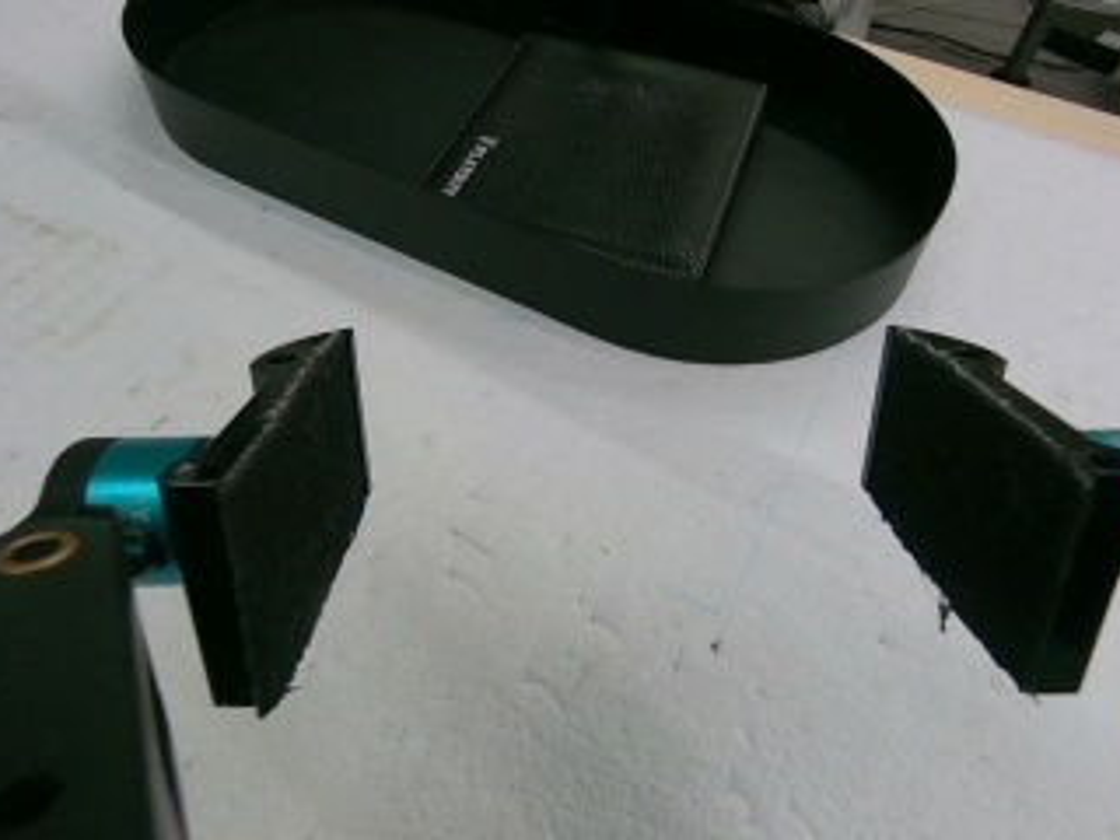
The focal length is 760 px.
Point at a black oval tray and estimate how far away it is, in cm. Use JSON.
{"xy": [316, 96], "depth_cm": 28.7}
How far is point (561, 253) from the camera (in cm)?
20.2
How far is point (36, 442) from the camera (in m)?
0.189
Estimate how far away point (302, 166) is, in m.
0.229
